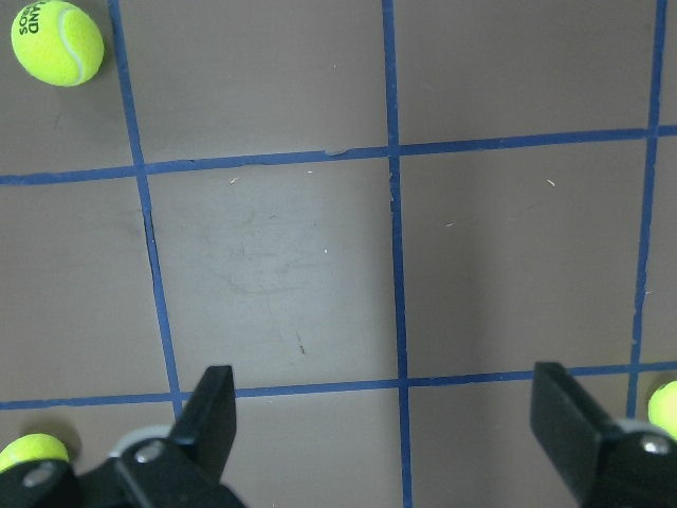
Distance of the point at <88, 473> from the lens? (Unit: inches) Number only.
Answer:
3.9
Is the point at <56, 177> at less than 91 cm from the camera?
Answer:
Yep.
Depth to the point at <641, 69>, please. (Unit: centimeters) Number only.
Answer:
44.0
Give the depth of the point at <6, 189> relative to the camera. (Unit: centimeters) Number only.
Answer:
46.5
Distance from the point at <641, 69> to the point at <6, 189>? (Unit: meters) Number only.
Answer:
0.598
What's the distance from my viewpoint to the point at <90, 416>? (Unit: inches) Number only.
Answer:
20.3
